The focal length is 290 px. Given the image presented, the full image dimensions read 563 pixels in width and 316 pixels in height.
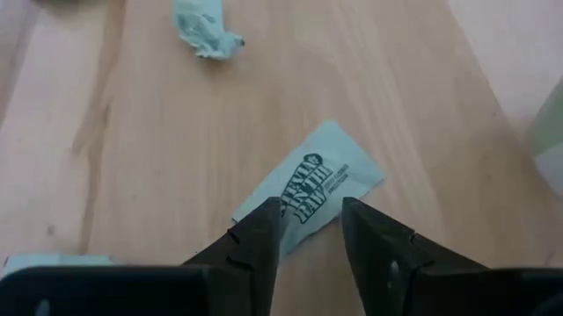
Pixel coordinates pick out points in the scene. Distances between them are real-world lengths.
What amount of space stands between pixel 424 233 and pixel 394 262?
5.4 cm

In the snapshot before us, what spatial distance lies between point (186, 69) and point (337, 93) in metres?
0.08

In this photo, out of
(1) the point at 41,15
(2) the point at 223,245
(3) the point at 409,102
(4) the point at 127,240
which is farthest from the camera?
(1) the point at 41,15

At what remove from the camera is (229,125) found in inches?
5.13

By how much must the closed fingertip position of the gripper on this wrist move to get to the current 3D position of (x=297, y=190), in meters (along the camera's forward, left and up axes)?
(0.008, 0.005, 0.006)

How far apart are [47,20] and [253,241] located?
18.1 centimetres

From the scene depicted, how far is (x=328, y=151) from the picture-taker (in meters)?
0.12

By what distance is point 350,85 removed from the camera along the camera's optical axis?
141 mm

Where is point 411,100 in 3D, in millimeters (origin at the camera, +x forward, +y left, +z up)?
(138, -62, 29)

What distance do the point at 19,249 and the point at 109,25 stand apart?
4.68 inches

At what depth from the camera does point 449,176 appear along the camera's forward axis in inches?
4.77

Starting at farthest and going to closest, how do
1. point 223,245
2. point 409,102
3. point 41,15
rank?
point 41,15, point 409,102, point 223,245

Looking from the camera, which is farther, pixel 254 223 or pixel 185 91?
pixel 185 91

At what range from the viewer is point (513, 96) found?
0.14m

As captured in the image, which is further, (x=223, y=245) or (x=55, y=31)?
(x=55, y=31)

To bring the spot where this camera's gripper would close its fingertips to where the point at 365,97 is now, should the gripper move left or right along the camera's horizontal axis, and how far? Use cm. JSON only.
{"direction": "right", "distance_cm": 2.9}

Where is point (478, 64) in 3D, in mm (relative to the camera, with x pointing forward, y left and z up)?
(148, -103, 51)

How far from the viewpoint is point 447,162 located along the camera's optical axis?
4.88 inches

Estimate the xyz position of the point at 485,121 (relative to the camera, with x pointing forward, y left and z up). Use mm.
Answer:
(133, -95, 18)

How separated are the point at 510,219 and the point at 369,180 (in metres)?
0.06

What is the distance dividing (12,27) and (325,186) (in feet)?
0.62

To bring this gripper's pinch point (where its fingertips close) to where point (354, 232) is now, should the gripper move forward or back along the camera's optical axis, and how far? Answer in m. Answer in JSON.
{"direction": "back", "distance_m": 0.018}

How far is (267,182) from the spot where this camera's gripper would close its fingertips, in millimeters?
21

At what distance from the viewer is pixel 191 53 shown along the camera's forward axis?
14.8 centimetres

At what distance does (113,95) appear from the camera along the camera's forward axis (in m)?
0.14

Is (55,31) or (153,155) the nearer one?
(153,155)

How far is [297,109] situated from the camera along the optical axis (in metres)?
0.13
